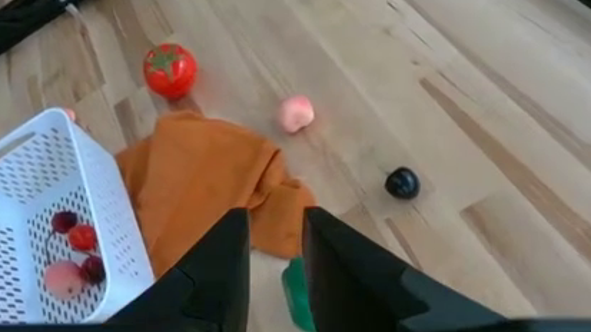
Query: If a divider were set up midway between the red cherry at (63, 222) and the red tomato at (168, 66), which compartment would the red tomato at (168, 66) end up in, from the camera's view: left or right?
Result: Right.
Query: To stop the red cherry at (63, 222) from being pushed sideways into the red tomato at (168, 66), which side of the red cherry at (63, 222) should a stopper go on, left or right, as the camera sees it?
Result: Right.
Query: If this photo were rotated 90 degrees clockwise, would the white perforated plastic container at (45, 172) end up nearer the bottom or top?
Result: Top.
